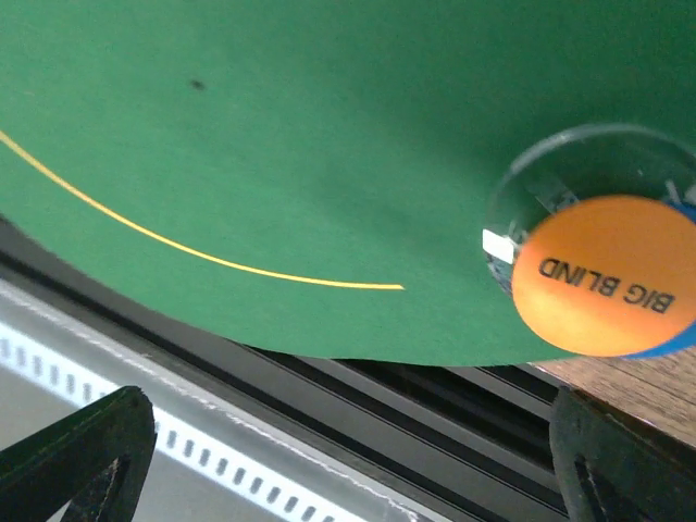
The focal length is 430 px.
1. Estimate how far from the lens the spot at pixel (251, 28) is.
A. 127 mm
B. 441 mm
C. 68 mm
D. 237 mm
A. 127 mm
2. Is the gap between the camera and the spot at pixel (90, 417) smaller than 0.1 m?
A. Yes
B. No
A. Yes
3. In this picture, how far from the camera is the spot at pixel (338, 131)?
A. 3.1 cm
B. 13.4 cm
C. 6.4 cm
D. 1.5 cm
B. 13.4 cm
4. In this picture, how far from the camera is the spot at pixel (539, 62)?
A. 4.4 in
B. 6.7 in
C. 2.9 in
A. 4.4 in
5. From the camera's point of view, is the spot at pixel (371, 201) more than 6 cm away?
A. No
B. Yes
B. Yes
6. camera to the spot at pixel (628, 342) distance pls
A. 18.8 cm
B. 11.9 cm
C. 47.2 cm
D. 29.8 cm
B. 11.9 cm
